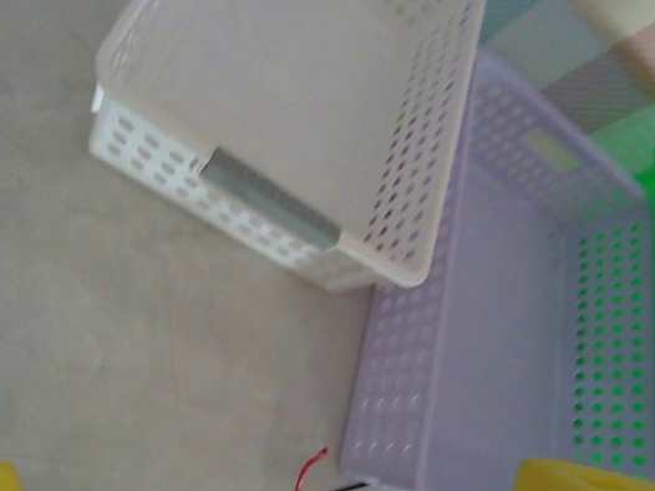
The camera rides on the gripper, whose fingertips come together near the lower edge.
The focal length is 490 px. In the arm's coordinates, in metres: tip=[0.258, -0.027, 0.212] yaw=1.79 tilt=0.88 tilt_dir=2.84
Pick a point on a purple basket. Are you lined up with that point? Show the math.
Purple basket: at (419, 362)
Where the gripper would land, going straight down: (71, 458)
Error right in the image ≈ 0.179 m
Error up in the image ≈ 0.053 m
Image right, in the arm's axes = (cos(yaw), sin(yaw)) = (cos(1.79), sin(1.79)) = (-0.217, 0.976)
Image up, in the arm's axes = (-sin(yaw), cos(yaw)) = (-0.976, -0.217)
Move = error right × image right + error up × image up = 0.179 × (-0.217, 0.976) + 0.053 × (-0.976, -0.217) = (-0.091, 0.163) m
Goal = tip + move = (0.258, -0.027) + (-0.091, 0.163) = (0.167, 0.136) m
Length of the move = √((-0.091)² + 0.163²) = 0.187 m
Lined up (within 0.02 m)? 0.187 ≥ 0.02, so no
